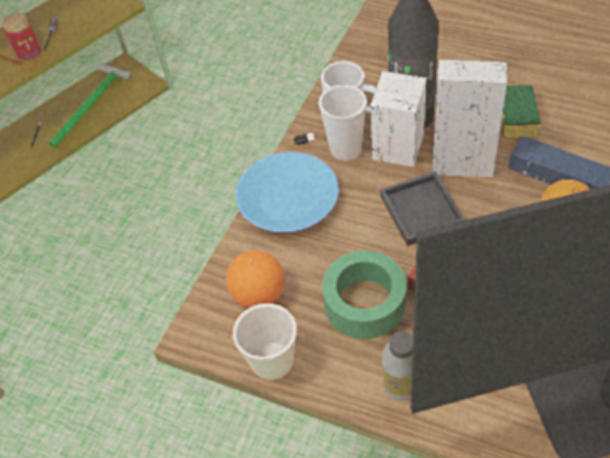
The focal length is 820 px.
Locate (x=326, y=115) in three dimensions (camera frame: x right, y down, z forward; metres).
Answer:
(0.034, -0.168, 1.222)

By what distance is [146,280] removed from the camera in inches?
84.50

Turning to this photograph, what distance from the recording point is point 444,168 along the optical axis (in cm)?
125.3

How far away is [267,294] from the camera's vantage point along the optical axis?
3.622 feet

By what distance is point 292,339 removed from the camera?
1024 mm

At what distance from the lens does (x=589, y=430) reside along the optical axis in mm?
987

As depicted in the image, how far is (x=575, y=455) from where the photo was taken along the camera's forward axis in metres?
0.970

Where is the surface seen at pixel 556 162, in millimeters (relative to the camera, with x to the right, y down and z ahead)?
(380, -101, 1216)

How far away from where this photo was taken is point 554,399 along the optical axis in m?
1.016

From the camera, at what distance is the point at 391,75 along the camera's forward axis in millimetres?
1235

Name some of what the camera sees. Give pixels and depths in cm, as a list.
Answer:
- sponge [520, 112]: 128.7 cm
- cup [266, 339]: 110.3 cm
- box [467, 117]: 116.0 cm
